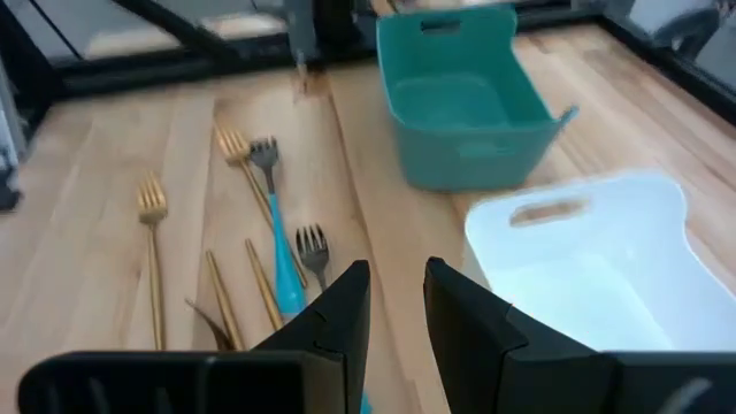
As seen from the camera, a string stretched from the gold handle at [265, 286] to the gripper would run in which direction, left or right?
right

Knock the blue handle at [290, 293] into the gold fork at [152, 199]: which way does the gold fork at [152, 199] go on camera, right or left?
left

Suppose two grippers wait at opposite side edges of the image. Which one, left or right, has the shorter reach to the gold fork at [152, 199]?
left

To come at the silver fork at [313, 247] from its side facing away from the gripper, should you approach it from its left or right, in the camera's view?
left

